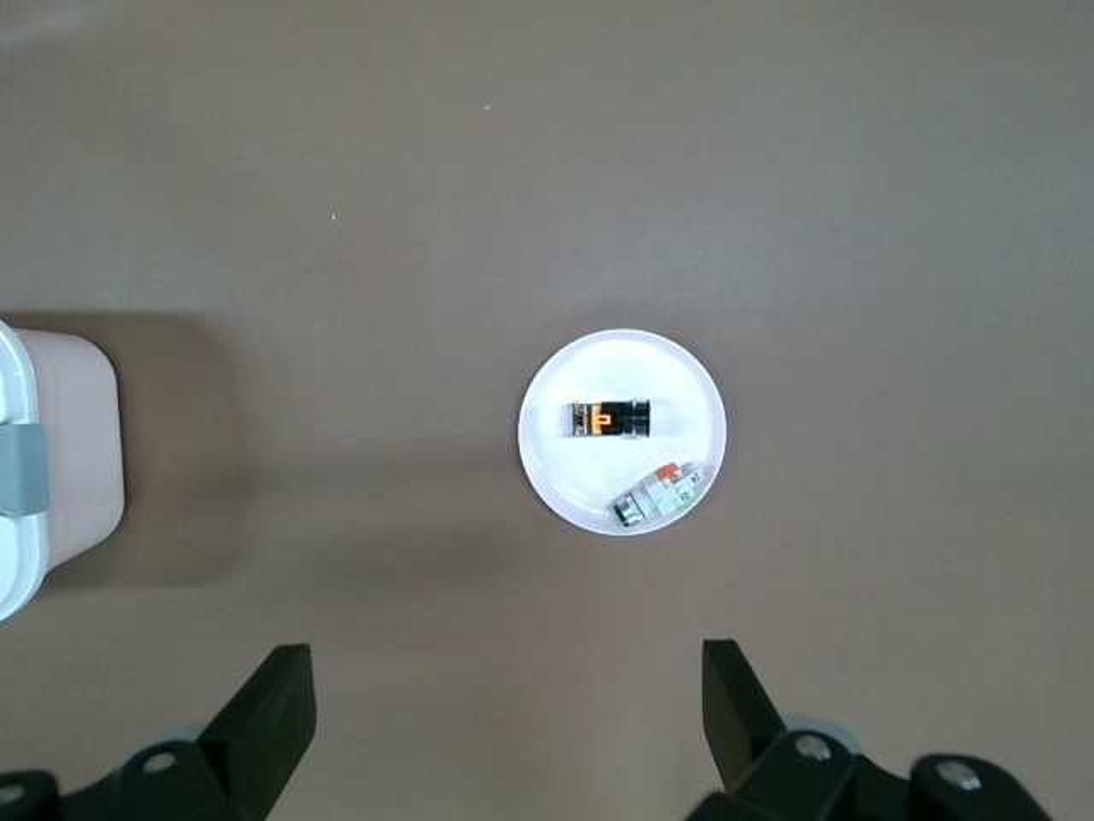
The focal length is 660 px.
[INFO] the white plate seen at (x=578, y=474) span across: 18.5 cm
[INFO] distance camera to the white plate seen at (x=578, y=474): 60.7 cm
